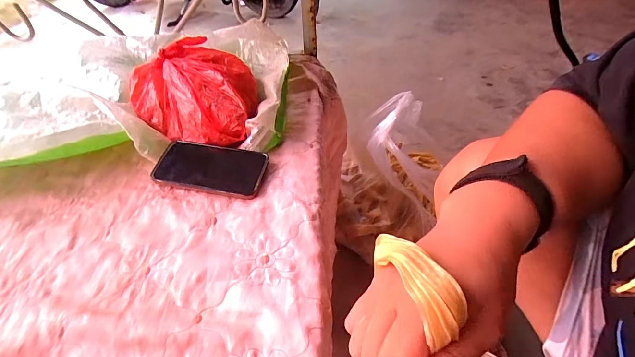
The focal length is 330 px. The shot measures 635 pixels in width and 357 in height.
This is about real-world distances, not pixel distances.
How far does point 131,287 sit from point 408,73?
3.958ft

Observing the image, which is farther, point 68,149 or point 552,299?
point 68,149

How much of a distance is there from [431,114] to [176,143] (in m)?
0.897

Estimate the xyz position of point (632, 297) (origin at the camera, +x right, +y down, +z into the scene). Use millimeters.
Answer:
(203, 77, 212)

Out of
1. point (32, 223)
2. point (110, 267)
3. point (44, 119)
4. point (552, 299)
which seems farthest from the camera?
point (44, 119)

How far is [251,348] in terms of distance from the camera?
12.73 inches

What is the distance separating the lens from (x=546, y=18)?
5.679ft

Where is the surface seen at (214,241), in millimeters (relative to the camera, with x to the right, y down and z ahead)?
(-129, 78, 413)

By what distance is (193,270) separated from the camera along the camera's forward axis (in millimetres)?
384

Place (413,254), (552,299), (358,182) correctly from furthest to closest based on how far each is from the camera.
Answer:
1. (358,182)
2. (552,299)
3. (413,254)

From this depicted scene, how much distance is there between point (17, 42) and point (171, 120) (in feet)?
1.584

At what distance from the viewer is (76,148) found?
491mm

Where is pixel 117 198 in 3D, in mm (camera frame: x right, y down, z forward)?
(-285, 28, 470)

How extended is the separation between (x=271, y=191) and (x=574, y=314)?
0.370m

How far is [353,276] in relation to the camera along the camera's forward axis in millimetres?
731

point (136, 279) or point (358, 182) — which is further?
point (358, 182)

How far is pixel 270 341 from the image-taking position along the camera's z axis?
32.6cm

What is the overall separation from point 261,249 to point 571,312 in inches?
13.35

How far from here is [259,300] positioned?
352mm

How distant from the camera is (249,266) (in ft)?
1.258

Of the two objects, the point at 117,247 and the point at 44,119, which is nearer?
the point at 117,247

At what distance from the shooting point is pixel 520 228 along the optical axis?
21.8 cm

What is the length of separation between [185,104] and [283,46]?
0.814 ft
